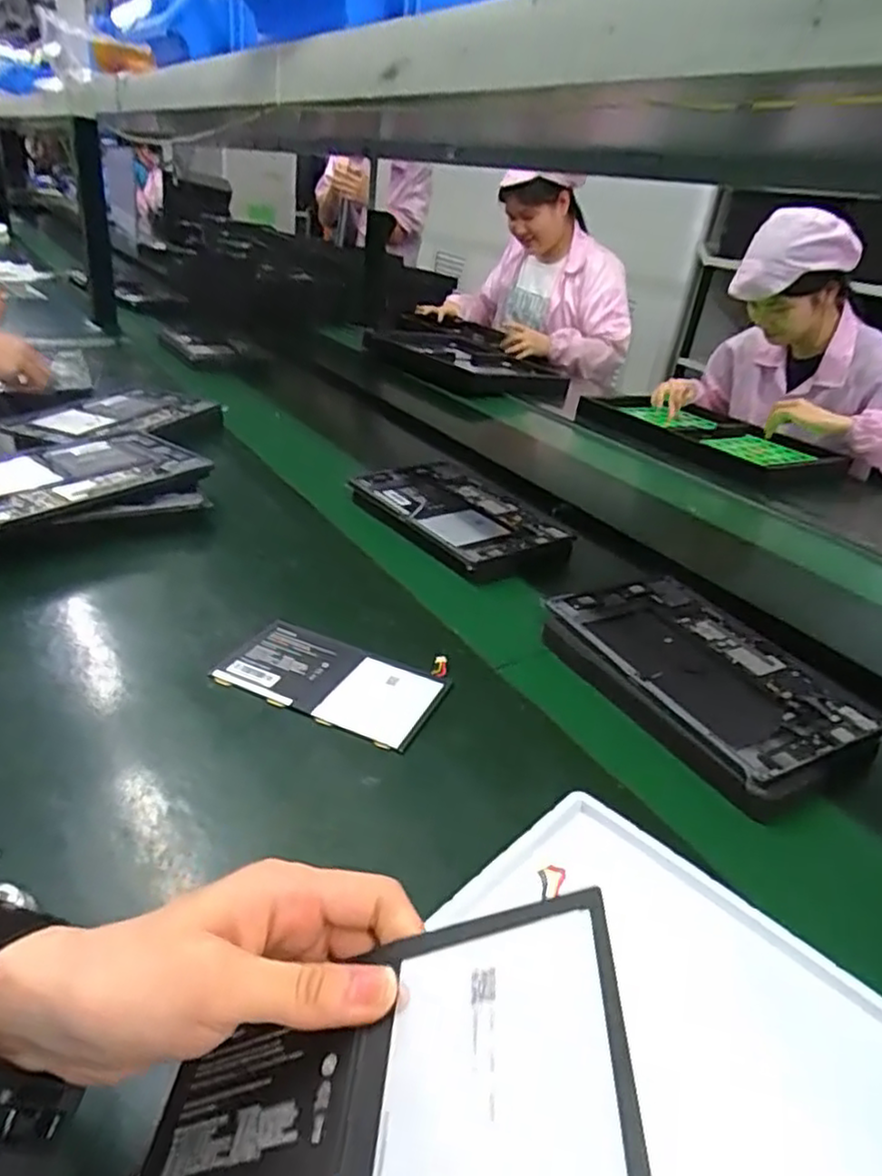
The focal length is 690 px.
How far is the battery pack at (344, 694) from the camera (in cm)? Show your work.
Edges: (235, 651), (427, 719)
True size: about 16.2 cm
Size in pixels = sqrt((427 - 235)^2 + (719 - 651)^2) = 204 px
Distance from the camera = focal length * true size / size in pixels = 690 * 16.2 / 204 = 54.8 cm
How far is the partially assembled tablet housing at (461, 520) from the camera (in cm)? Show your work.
Edges: (377, 471), (544, 569)
True size: about 23.6 cm
Size in pixels = sqrt((544 - 377)^2 + (569 - 471)^2) = 194 px
Distance from the camera = focal length * true size / size in pixels = 690 * 23.6 / 194 = 83.9 cm
